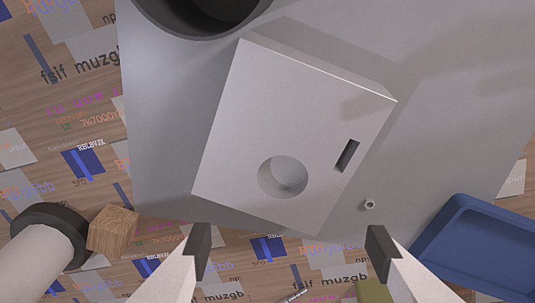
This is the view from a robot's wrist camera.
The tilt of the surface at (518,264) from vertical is 90 degrees.
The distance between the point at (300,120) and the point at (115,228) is 22.5 cm.
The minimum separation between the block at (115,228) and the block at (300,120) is 10.1 cm.
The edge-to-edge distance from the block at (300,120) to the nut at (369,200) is 4.5 cm.
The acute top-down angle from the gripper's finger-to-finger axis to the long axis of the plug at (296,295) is 46 degrees.
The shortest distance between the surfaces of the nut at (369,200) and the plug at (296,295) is 13.4 cm.
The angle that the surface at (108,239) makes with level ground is 0 degrees.
